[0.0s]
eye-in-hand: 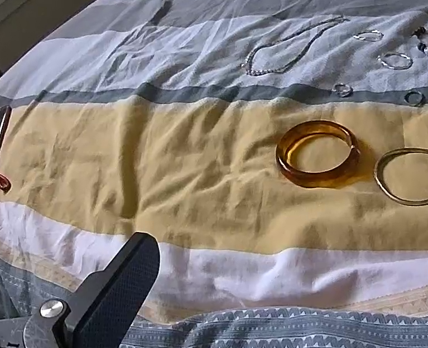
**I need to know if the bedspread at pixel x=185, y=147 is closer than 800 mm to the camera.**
Yes

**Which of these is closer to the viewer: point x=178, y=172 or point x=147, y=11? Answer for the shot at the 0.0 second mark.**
point x=178, y=172

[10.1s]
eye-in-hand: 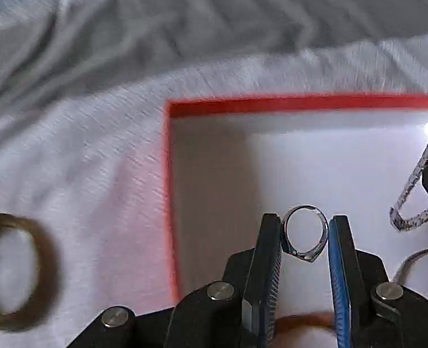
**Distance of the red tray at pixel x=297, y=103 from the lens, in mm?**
212 mm.

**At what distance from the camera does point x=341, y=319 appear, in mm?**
Estimated at 75 mm.

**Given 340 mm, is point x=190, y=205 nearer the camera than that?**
Yes

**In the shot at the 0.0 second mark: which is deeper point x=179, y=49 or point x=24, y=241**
Probably point x=179, y=49.

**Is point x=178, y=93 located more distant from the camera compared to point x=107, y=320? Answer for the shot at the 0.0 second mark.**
Yes

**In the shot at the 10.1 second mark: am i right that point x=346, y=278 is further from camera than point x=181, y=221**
No

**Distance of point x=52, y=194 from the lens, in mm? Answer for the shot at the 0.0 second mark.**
Close to 376 mm.

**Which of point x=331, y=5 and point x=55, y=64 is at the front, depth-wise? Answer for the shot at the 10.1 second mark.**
Point x=55, y=64 is in front.

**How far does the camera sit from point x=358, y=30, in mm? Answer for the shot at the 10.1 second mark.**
Looks like 308 mm.

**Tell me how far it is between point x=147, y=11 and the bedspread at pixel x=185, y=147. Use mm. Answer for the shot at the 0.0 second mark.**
I get 421 mm.

